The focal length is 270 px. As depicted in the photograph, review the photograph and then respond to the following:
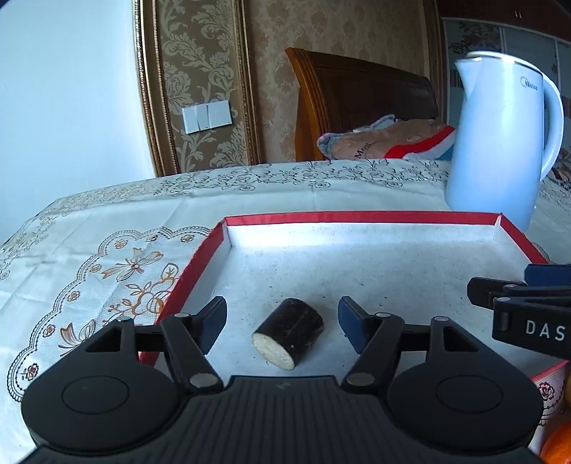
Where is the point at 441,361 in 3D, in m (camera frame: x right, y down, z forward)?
(0.046, 0.035, 0.061)

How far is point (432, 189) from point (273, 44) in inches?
37.48

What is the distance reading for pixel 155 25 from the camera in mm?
555

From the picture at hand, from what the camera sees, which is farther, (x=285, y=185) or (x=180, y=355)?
(x=285, y=185)

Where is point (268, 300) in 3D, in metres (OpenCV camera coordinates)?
(-0.012, 0.051, 0.212)

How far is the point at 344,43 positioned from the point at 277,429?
5.323 ft

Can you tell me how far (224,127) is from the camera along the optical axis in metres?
0.876

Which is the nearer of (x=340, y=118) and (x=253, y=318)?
(x=253, y=318)

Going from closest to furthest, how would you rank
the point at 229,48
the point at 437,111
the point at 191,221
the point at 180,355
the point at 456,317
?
the point at 180,355, the point at 456,317, the point at 191,221, the point at 229,48, the point at 437,111

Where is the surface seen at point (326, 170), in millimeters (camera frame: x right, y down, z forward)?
(81, -124, 483)

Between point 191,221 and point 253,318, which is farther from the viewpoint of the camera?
point 191,221

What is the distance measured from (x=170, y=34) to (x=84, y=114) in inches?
14.42

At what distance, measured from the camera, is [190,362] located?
0.067m

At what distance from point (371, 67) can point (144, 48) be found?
4.155 ft

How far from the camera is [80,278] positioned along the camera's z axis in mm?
249

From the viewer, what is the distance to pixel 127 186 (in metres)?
0.531

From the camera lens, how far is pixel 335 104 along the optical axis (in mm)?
1097

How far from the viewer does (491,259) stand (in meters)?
0.218

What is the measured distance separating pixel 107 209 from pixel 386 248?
1.520 ft

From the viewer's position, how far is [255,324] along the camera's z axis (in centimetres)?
19.1

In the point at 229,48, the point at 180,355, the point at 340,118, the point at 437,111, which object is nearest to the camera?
the point at 180,355

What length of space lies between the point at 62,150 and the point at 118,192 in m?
0.393

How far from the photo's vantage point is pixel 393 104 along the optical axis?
1459mm
